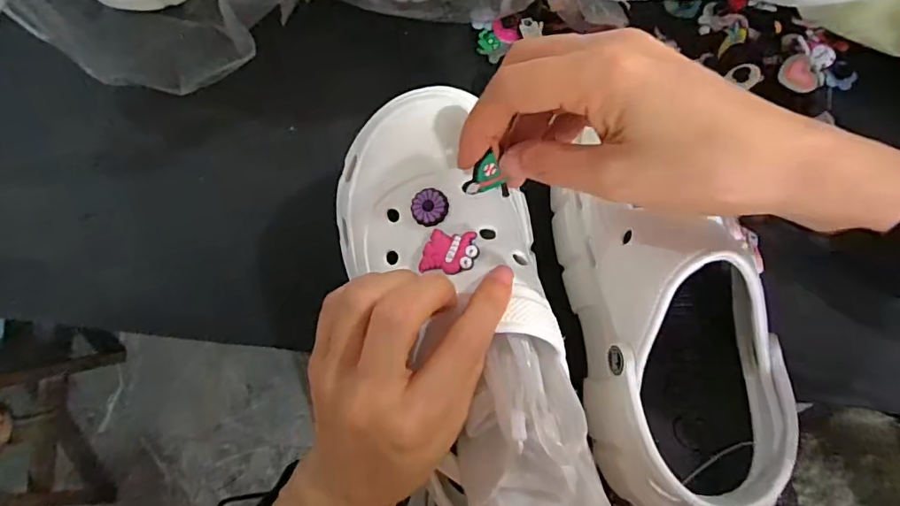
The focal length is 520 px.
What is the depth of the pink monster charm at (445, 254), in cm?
25.8
